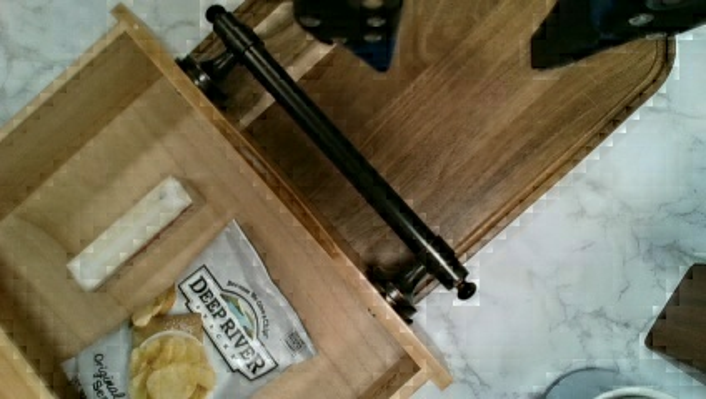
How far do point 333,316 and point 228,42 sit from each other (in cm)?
23.9

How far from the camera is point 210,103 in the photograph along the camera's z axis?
0.374m

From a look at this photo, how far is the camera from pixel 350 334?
0.434 meters

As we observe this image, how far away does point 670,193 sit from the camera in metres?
0.447

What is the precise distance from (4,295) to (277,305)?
0.243m

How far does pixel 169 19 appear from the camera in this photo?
0.497 metres

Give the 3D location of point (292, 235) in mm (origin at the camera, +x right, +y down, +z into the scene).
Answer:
(-59, 36, 443)

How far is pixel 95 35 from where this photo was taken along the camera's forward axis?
0.501m

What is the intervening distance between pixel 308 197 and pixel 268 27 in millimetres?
163

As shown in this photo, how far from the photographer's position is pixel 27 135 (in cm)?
40.3

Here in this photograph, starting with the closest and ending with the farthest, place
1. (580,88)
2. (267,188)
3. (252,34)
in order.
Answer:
(267,188) < (252,34) < (580,88)

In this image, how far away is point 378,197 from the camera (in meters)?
0.386

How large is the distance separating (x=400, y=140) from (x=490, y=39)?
12.0cm

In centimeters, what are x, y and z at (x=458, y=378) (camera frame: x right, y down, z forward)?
(8.6, 16.3, 45.4)

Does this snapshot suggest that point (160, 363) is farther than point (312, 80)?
No

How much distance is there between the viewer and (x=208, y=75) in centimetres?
39.9

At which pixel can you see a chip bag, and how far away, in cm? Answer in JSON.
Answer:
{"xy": [207, 331], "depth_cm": 40.7}

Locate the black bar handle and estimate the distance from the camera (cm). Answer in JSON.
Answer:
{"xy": [333, 150], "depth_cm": 39.1}
